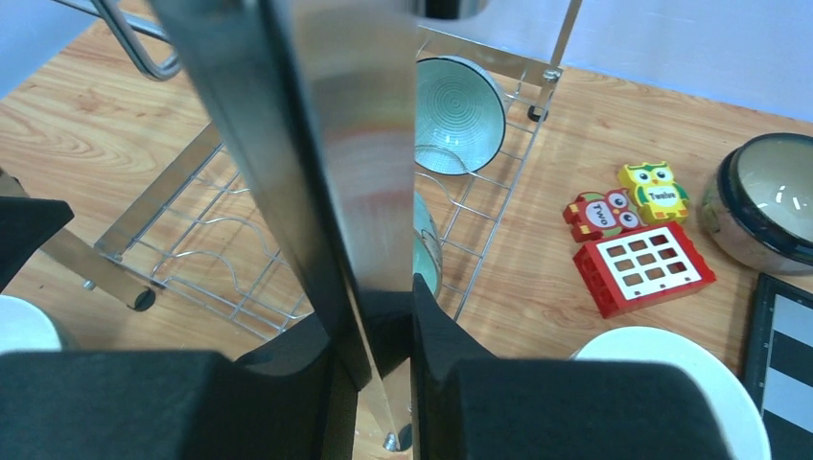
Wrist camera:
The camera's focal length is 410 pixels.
**Hey, how wide's the red block at pixel [641, 267], in centimeters? No need to be exact.**
Looks like 7 cm.

**What would a ruler say the red block at pixel [641, 267] is, lengthwise, in centimeters? No need to be exact.**
I make the red block at pixel [641, 267] about 10 cm.

**Checking: how far is the owl toy at pixel [659, 196] from the red block at pixel [641, 267], in centimeters? No need to be exact.**
10 cm

**Tell me the distance from the viewpoint to the red block at pixel [641, 267]. In centimeters, please. No need to be exact.**
Somewhere near 36 cm.

